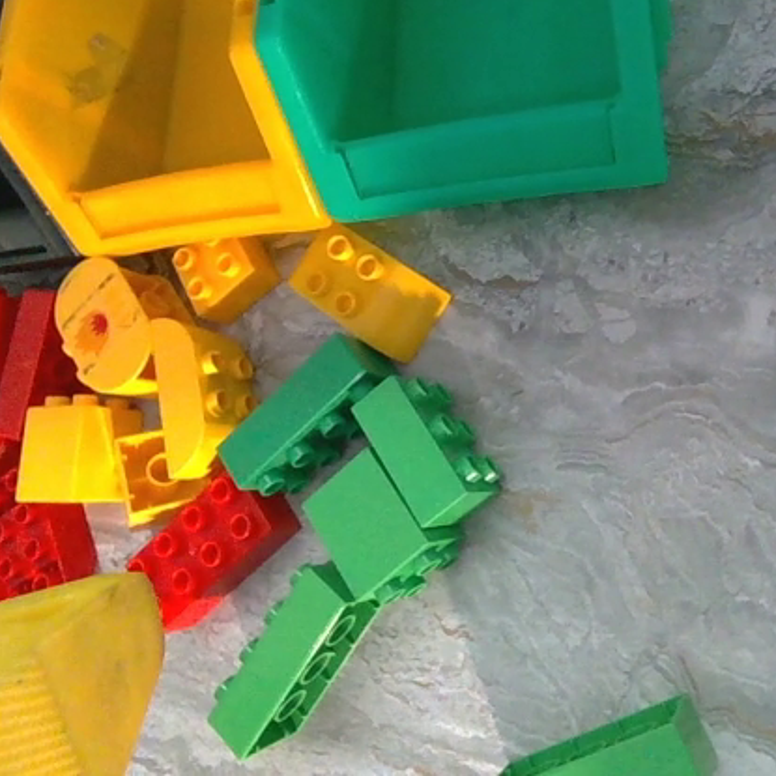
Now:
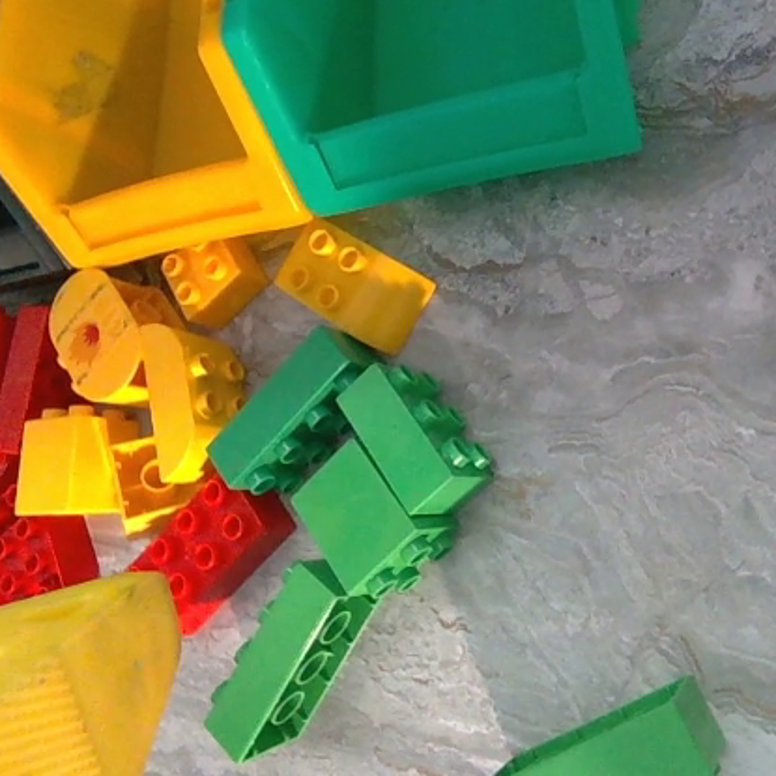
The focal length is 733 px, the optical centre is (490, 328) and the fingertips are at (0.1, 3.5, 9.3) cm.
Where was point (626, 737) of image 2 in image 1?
[622, 749]
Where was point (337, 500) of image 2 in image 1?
[350, 508]
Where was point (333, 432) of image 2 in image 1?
[344, 438]
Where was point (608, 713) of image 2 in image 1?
[605, 725]
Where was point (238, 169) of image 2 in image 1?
[260, 171]
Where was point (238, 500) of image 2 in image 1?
[245, 499]
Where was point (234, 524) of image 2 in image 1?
[242, 523]
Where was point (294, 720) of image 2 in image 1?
[294, 717]
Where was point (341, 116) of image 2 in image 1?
[364, 124]
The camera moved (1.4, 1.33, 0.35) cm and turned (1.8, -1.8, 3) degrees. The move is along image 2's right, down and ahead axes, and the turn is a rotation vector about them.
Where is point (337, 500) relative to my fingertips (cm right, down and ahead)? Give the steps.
Same point in image 1: (350, 508)
Lens distortion: small
Corrected for the turn = (350, 508) rotated by (-1.8, 1.8, -3) degrees = (383, 538)
Parallax in x = 383 - 337 = 46 px
Pixels from centre = 383 - 490 = -107 px
Depth = (focal length * move right - pixels from centre * move ahead) / parallax = (733 * 1.4 - (-107) * 0.35) / 46 = (1026.2 - (-37.45)) / 46 = 1063.65 / 46 = 23.1 cm
Right of the camera = (x - centre x) * depth / focal length = (337 - 490) * 23.1 / 733 = -4.8 cm
Down from the camera = (y - centre y) * depth / focal length = (500 - 328) * 23.1 / 733 = 5.4 cm
Offset = (right, down, depth) - fingertips = (-4.8, 5.4, 23.1) - (0.1, 3.5, 9.3) = (-4.9, 1.9, 13.8) cm
Would the fingertips close on that exact spot? no
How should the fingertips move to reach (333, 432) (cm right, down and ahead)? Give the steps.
Same point in image 1: (344, 438)
Lens distortion: small
Corrected for the turn = (344, 438) rotated by (-1.8, 1.8, -3) degrees = (374, 468)
Parallax in x = 374 - 333 = 41 px
Pixels from centre = 374 - 490 = -116 px
Depth = (focal length * move right - pixels from centre * move ahead) / parallax = (733 * 1.4 - (-116) * 0.35) / 41 = (1026.2 - (-40.6)) / 41 = 1066.8 / 41 = 26.0 cm
Right of the camera = (x - centre x) * depth / focal length = (333 - 490) * 26.0 / 733 = -5.6 cm
Down from the camera = (y - centre y) * depth / focal length = (432 - 328) * 26.0 / 733 = 3.7 cm
Offset = (right, down, depth) - fingertips = (-5.6, 3.7, 26.0) - (0.1, 3.5, 9.3) = (-5.7, 0.2, 16.7) cm
Would the fingertips close on that exact spot? no
